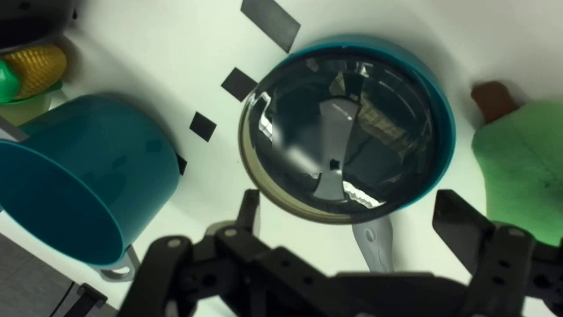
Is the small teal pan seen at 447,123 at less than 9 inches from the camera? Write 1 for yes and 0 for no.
1
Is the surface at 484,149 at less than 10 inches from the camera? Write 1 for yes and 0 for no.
1
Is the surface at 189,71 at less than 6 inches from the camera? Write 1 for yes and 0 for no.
0
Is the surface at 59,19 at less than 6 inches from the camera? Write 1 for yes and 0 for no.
0
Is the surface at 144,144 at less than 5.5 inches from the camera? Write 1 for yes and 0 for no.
0
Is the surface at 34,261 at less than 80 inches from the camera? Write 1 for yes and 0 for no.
1
